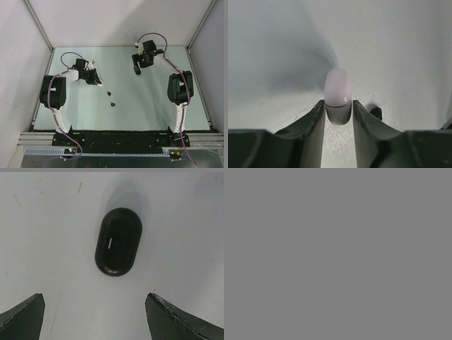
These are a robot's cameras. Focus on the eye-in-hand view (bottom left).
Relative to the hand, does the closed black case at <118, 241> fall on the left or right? right
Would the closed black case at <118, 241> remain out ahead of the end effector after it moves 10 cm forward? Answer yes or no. no
